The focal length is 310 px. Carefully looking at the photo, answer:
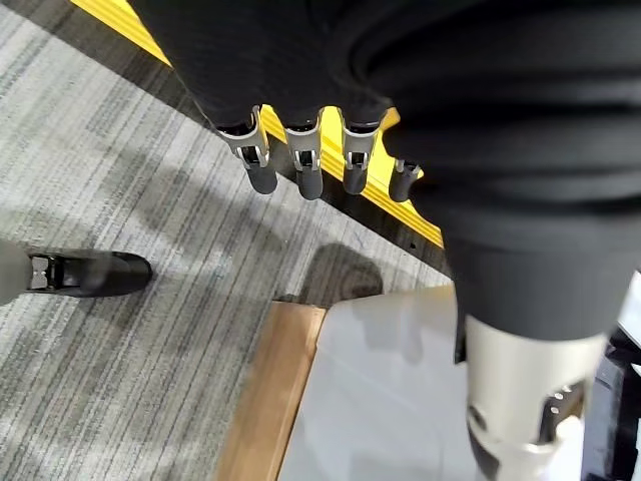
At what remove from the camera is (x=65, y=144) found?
1.491 ft

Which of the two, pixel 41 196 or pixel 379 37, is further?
pixel 41 196

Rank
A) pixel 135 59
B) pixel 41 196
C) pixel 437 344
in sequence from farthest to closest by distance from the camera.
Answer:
1. pixel 135 59
2. pixel 41 196
3. pixel 437 344

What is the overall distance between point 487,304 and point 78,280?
0.497 meters

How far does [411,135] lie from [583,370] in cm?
5.9

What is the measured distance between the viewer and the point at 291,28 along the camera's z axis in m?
0.061

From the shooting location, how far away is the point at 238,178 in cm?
56.3

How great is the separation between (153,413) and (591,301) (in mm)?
562

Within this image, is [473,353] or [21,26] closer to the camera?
[473,353]

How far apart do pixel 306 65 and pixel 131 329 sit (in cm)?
51.2

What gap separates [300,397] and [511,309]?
36.2cm

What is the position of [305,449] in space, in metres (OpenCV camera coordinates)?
(-0.023, 0.200, 0.330)

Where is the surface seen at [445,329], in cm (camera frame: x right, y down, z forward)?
(8.9, 5.3, 23.7)

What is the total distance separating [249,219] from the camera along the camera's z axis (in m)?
0.566

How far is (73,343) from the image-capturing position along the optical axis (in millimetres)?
436

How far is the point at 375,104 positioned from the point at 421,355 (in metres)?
0.199

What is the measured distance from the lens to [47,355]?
0.422 metres

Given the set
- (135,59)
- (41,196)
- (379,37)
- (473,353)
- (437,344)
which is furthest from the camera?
(135,59)

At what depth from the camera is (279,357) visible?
0.450 m

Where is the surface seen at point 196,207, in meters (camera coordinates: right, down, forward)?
(-0.220, -0.086, 0.525)

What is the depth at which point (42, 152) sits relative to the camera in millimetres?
442

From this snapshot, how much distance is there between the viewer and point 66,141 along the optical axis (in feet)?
1.495

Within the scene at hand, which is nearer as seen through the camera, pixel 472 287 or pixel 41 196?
pixel 472 287
